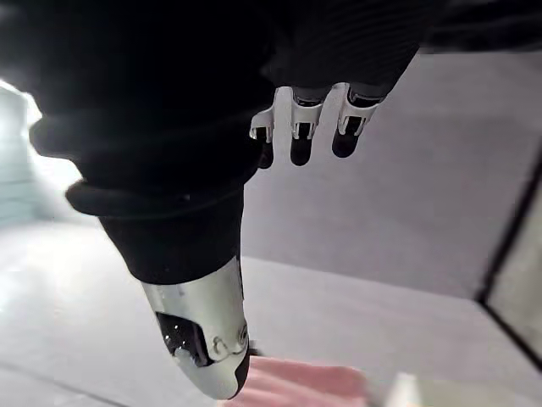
distance from camera to the spot at (x=312, y=48), in centimeters?
8.0 centimeters

what depth is the spot at (x=392, y=38) at
Report lengths in centimeters.
7.7 centimeters

What's the spatial distance between the spot at (x=420, y=14) and the spot at (x=148, y=209), in centimeters?
9.5 centimeters

Tell me the distance from the camera to the spot at (x=65, y=99). Report lengths in centimeters.
5.6 centimeters

Is the separation between the spot at (x=420, y=14) and the camera under 5.2 centimeters? Reply YES or NO.
NO

